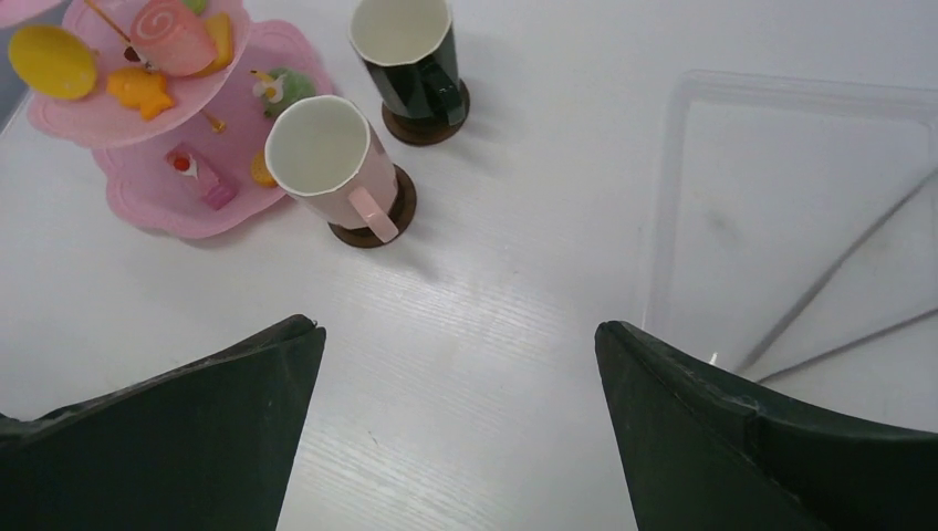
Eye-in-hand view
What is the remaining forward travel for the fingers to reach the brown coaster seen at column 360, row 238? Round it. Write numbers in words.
twenty-three centimetres
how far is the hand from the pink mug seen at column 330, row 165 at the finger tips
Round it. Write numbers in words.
twenty-six centimetres
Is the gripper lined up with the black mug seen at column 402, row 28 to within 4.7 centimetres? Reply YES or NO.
NO
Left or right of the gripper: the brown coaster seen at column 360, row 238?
left
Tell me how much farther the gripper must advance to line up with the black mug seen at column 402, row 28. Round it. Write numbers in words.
thirty centimetres
